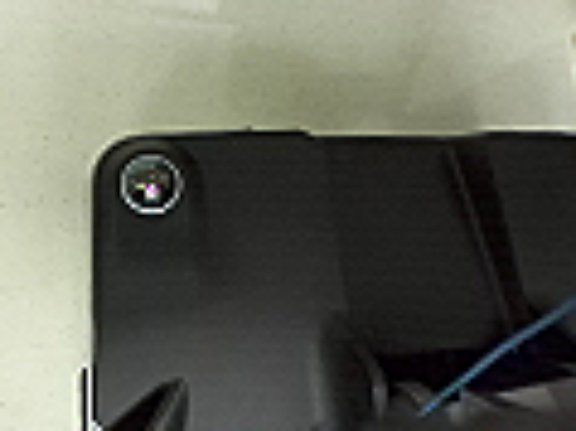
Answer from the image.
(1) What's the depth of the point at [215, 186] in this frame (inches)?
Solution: 16.1 inches
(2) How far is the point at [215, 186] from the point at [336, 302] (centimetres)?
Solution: 15.5 centimetres
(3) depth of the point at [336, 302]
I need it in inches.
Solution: 16.1 inches
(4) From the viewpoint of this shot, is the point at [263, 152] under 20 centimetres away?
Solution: no
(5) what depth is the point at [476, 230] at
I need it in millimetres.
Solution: 513 millimetres
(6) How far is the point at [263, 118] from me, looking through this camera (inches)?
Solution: 29.5 inches
